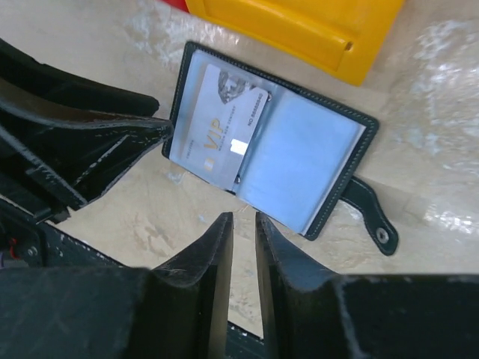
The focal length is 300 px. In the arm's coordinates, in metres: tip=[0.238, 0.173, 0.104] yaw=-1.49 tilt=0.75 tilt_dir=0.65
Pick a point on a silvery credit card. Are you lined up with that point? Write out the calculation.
Silvery credit card: pixel (230, 102)
Where the gripper would land if lowered straight down: (293, 182)
Error right in the picture ~ -0.050 m
Error up in the picture ~ 0.057 m
Picture right, in the arm's axes = (cos(yaw), sin(yaw)) = (cos(-1.49), sin(-1.49)) = (0.081, -0.997)
Picture up, in the arm's axes = (-sin(yaw), cos(yaw)) = (0.997, 0.081)
Move = error right * picture right + error up * picture up = -0.050 * (0.081, -0.997) + 0.057 * (0.997, 0.081) = (0.053, 0.054) m
Target = tip + move = (0.238, 0.173) + (0.053, 0.054) = (0.291, 0.227) m
Length of the move = sqrt(0.053**2 + 0.054**2) = 0.076 m
Lined up (within 0.02 m)? 0.076 >= 0.02, so no
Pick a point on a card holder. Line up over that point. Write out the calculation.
Card holder: pixel (270, 141)
Where the gripper would land if lowered straight down: (293, 182)
Error right in the picture ~ -0.019 m
Error up in the picture ~ 0.030 m
Picture right, in the arm's axes = (cos(yaw), sin(yaw)) = (cos(-1.49), sin(-1.49)) = (0.081, -0.997)
Picture up, in the arm's axes = (-sin(yaw), cos(yaw)) = (0.997, 0.081)
Move = error right * picture right + error up * picture up = -0.019 * (0.081, -0.997) + 0.030 * (0.997, 0.081) = (0.028, 0.021) m
Target = tip + move = (0.238, 0.173) + (0.028, 0.021) = (0.266, 0.194) m
Length of the move = sqrt(0.028**2 + 0.021**2) = 0.035 m
Lined up before the move (within 0.02 m)? 0.035 >= 0.02, so no
